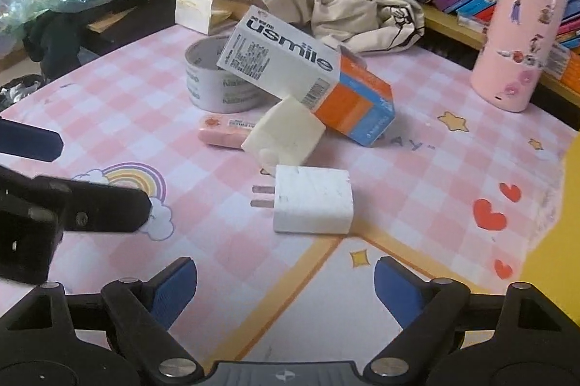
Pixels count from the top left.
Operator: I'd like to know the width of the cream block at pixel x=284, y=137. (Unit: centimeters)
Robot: 5.7 centimeters.
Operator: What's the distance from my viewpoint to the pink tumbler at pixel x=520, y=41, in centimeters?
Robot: 31.3 centimeters.
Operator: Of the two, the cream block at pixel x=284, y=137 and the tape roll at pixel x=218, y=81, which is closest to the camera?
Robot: The cream block.
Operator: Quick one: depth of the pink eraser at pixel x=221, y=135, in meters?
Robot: 0.277 meters.
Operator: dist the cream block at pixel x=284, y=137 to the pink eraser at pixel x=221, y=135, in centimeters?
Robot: 5.5 centimeters.
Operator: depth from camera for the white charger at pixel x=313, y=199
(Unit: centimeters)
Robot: 22.4 centimeters.
